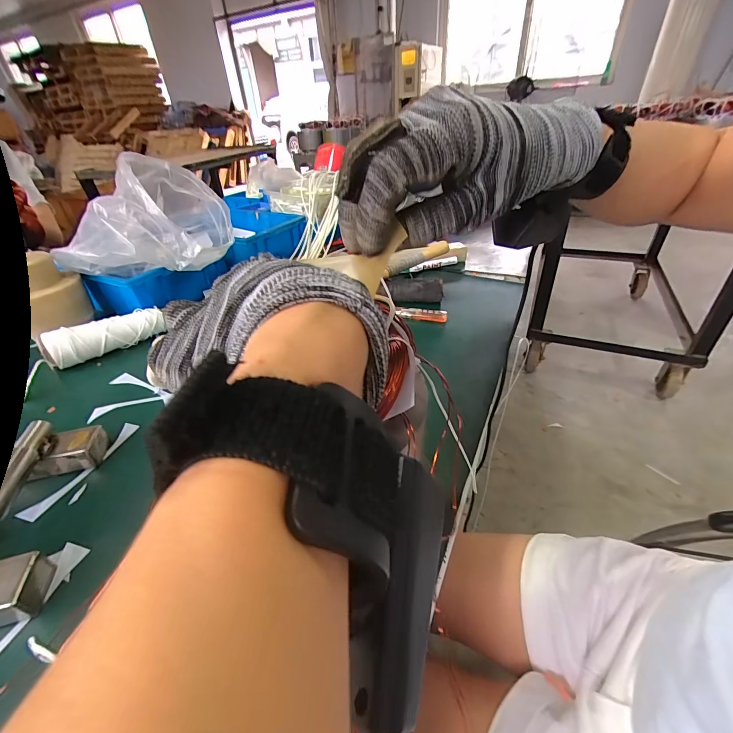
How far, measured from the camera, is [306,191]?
0.784 metres

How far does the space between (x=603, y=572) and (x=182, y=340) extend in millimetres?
462

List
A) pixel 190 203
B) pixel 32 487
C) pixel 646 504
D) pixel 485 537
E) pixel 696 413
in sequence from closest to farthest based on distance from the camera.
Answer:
pixel 32 487, pixel 485 537, pixel 190 203, pixel 646 504, pixel 696 413

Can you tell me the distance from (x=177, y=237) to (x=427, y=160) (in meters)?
0.472

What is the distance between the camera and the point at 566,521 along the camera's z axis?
1.002 metres

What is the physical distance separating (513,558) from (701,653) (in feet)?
0.737

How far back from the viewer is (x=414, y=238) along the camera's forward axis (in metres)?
0.193

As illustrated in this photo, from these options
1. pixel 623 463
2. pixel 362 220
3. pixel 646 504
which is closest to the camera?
pixel 362 220

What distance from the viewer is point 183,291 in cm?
60.6

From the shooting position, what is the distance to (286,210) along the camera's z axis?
0.827 m

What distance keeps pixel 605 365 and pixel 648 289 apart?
81.6cm

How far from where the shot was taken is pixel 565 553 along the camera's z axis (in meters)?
0.413

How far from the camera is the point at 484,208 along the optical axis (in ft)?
0.634

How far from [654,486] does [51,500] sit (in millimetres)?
1392

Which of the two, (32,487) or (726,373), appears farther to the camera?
(726,373)

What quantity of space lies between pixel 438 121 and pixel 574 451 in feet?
4.319

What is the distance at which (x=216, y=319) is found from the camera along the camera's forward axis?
0.159 meters

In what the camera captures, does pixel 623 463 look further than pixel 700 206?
Yes

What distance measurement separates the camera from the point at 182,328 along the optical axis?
0.564 ft

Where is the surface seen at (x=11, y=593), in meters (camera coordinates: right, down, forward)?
(-0.247, 0.158, 0.247)

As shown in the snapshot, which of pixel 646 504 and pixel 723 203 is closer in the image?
pixel 723 203

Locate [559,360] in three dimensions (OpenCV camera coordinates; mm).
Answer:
(827, -26, 1523)

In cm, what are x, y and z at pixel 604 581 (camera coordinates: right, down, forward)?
(24.9, 22.5, 37.2)
